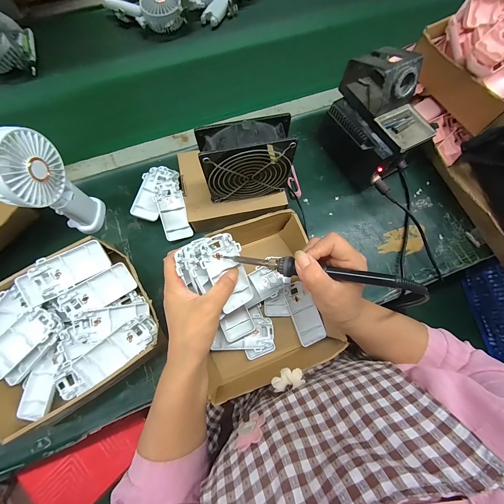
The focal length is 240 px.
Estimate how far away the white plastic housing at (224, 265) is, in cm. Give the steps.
Edges: (212, 236), (243, 305)
True size ≈ 9.3 cm
Size in pixels = √((243 - 212)² + (305 - 236)²) = 76 px
Depth = focal length × true size / size in pixels = 240 × 9.3 / 76 = 29.4 cm
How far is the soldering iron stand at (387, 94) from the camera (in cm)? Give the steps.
Edges: (393, 47), (393, 153)
True size ≈ 16.5 cm
Size in pixels = 153 - 47 = 106 px
Depth = focal length × true size / size in pixels = 240 × 16.5 / 106 = 37.4 cm
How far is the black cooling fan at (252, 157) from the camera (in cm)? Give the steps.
Edges: (199, 162), (297, 144)
True size ≈ 13.9 cm
Size in pixels = √((297 - 199)² + (162 - 144)²) = 100 px
Depth = focal length × true size / size in pixels = 240 × 13.9 / 100 = 33.4 cm
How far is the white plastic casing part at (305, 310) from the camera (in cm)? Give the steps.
Edges: (293, 283), (315, 343)
True size ≈ 10.0 cm
Size in pixels = √((315 - 293)² + (343 - 283)²) = 64 px
Depth = focal length × true size / size in pixels = 240 × 10.0 / 64 = 37.5 cm
